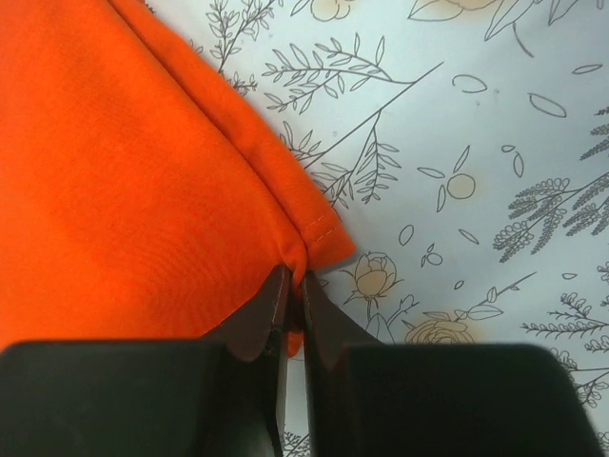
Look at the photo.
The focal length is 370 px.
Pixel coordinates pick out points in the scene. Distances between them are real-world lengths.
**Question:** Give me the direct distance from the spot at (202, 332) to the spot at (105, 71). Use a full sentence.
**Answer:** The straight-line distance between the spot at (202, 332) and the spot at (105, 71) is 4.0 in.

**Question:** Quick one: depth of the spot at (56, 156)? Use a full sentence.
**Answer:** From the viewpoint of this photo, the spot at (56, 156) is 5.5 in away.

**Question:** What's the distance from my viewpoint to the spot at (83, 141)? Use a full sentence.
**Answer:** The camera depth at the spot at (83, 141) is 5.3 in.

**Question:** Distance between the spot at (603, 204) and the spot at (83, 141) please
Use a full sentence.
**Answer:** The distance separating the spot at (603, 204) and the spot at (83, 141) is roughly 7.1 in.

